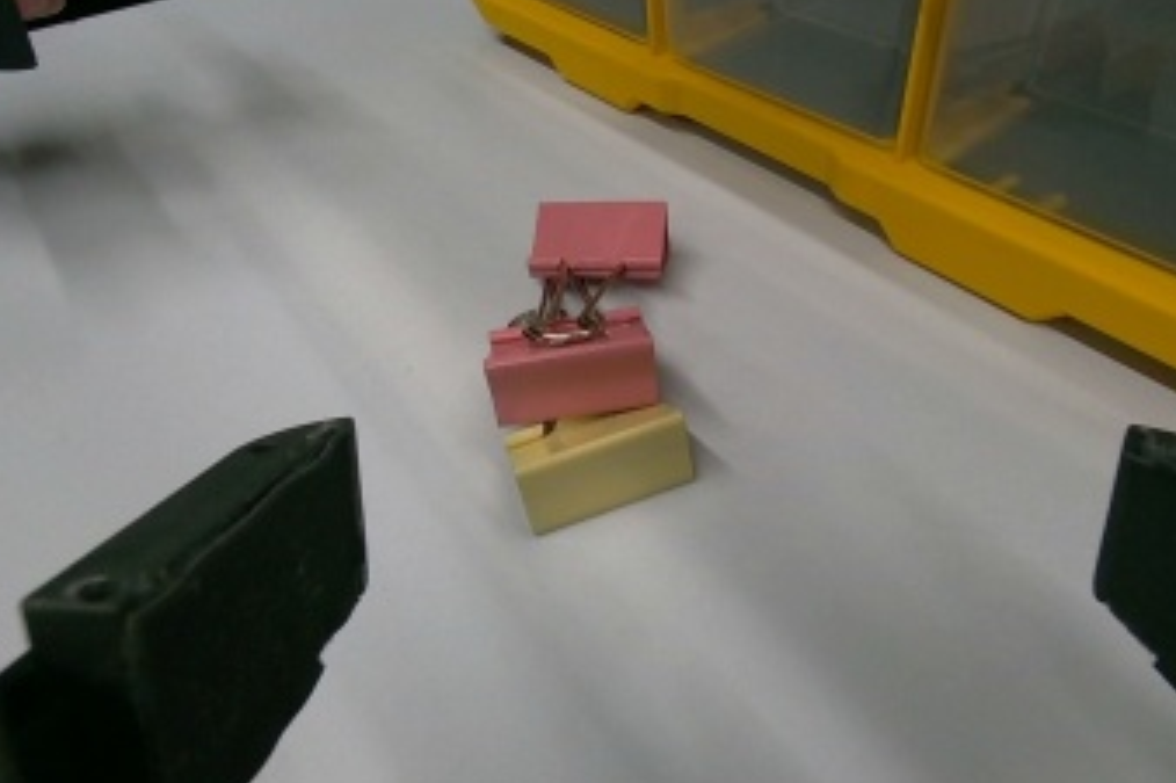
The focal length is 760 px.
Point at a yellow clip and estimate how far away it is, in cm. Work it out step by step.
Pixel: (596, 464)
Opposite edges: (520, 485), (688, 429)
Size in pixels = √((688 - 520)² + (485 - 429)²) = 177 px
Actual size ≈ 4.1 cm
Depth = focal length · actual size / size in pixels = 760 · 4.1 / 177 = 17.6 cm
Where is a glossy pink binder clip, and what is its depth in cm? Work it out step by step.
Pixel: (600, 238)
Opposite edges: (534, 241), (666, 241)
Size in pixels = 666 - 534 = 132 px
Actual size ≈ 4.2 cm
Depth = focal length · actual size / size in pixels = 760 · 4.2 / 132 = 24.2 cm
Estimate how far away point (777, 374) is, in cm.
21.1
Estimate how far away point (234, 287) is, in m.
0.262
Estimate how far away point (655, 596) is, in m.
0.168
